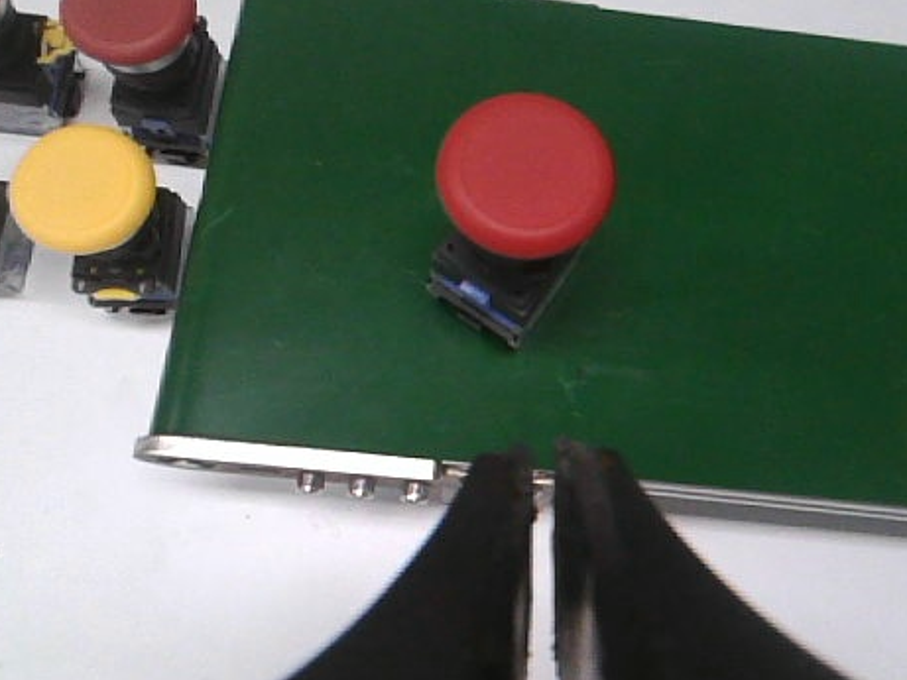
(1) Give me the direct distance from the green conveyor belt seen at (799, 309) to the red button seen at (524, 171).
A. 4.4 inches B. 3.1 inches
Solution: A.
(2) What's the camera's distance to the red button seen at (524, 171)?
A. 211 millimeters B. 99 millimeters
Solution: A.
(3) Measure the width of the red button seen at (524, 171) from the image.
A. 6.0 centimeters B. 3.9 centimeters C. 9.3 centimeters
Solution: B.
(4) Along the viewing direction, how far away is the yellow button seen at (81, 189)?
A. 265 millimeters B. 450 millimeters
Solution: A.
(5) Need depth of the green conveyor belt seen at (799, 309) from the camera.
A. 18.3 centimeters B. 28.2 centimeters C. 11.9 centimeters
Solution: B.
